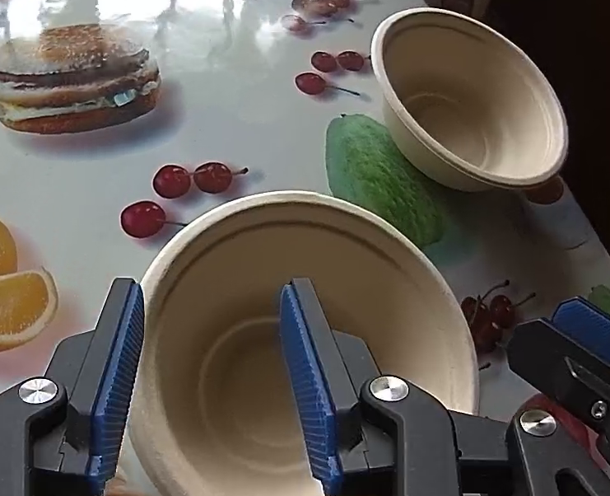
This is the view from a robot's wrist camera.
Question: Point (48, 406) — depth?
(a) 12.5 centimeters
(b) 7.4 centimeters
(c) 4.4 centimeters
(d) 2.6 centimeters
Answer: (b) 7.4 centimeters

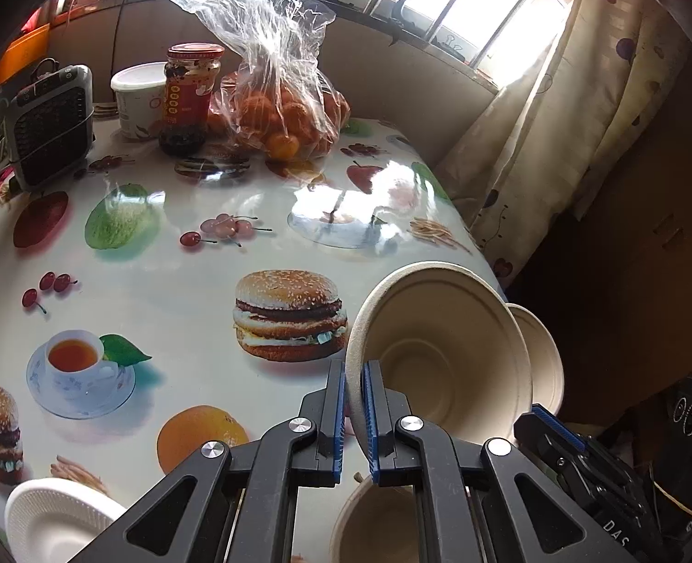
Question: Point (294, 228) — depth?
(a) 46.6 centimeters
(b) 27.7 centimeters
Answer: (b) 27.7 centimeters

